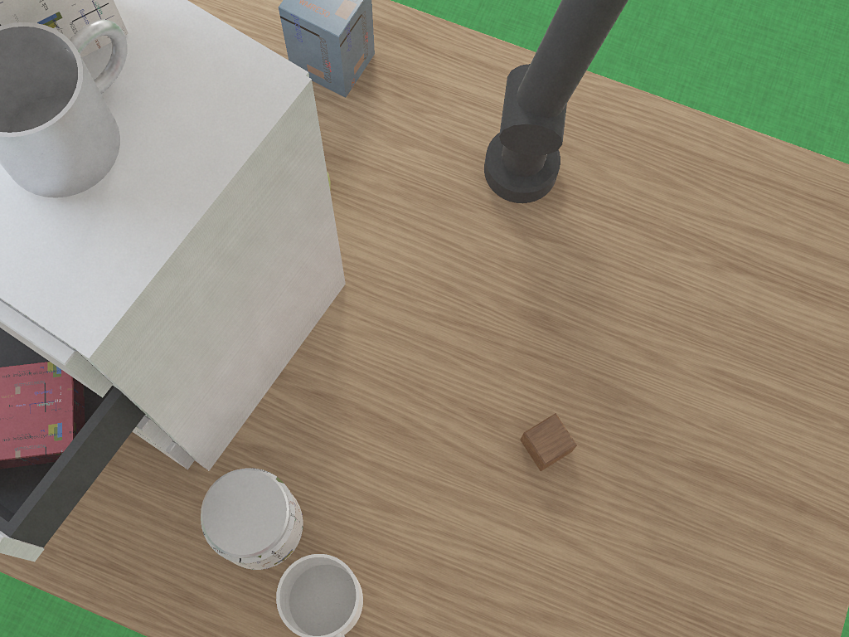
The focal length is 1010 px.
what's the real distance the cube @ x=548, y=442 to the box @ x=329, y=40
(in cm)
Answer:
About 48.2 centimeters, straight-line.
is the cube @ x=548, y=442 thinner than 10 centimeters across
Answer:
Yes
